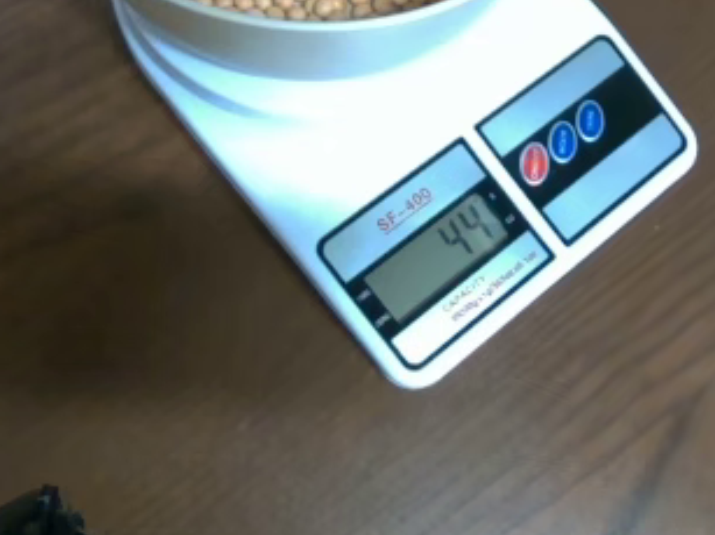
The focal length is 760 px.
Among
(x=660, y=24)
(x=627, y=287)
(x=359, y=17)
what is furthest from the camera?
(x=660, y=24)

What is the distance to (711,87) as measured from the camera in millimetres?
309

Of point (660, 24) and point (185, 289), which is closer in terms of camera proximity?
point (185, 289)

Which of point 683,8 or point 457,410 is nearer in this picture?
point 457,410

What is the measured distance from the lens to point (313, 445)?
26.6cm

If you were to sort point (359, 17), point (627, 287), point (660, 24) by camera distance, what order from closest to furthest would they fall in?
point (359, 17)
point (627, 287)
point (660, 24)

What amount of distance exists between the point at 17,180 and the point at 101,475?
11.1cm

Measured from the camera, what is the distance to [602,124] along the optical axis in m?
0.281

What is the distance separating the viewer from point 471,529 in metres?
0.261

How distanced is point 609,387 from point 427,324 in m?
0.075

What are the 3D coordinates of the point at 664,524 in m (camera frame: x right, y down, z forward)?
(0.112, 0.093, 0.263)

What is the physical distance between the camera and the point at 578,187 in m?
0.277

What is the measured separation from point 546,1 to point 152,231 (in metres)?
0.171

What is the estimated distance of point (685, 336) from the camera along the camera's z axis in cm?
28.1

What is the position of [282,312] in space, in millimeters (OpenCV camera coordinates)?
(-26, 16, 277)

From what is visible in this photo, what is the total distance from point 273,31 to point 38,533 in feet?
0.438

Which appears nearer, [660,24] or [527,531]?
[527,531]

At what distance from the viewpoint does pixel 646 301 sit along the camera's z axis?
0.284 metres

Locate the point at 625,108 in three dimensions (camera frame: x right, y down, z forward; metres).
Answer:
(0.103, -0.061, 0.283)

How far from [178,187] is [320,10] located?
3.28 inches

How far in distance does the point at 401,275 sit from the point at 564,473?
0.093 metres

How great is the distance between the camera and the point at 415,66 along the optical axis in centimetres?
24.5

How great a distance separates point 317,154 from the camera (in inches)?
10.48
